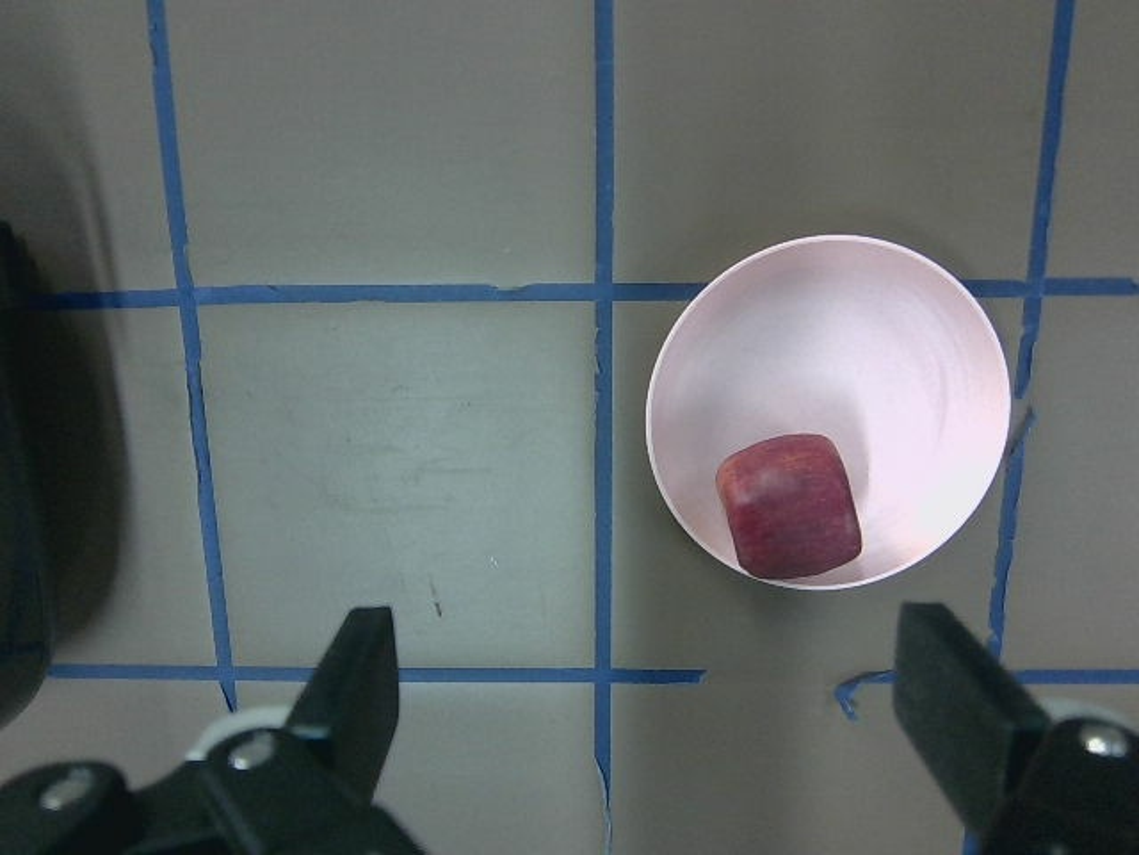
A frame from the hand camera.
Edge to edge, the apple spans 6.1 centimetres.
